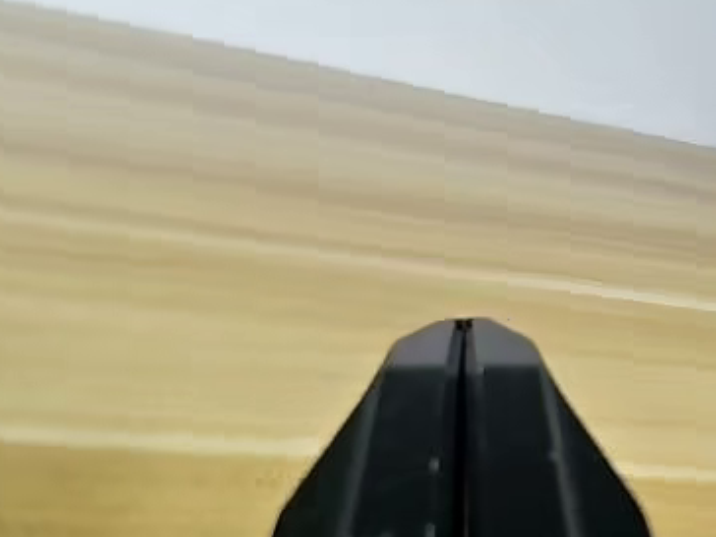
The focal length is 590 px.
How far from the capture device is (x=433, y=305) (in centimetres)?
24.3

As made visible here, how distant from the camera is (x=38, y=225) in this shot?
250mm

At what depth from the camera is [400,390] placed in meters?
0.074

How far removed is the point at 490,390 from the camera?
2.84 inches

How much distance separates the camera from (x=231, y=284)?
9.18 inches

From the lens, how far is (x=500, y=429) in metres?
0.066

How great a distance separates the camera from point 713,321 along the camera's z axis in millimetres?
276

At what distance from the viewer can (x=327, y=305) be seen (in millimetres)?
230

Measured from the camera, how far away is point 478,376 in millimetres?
75
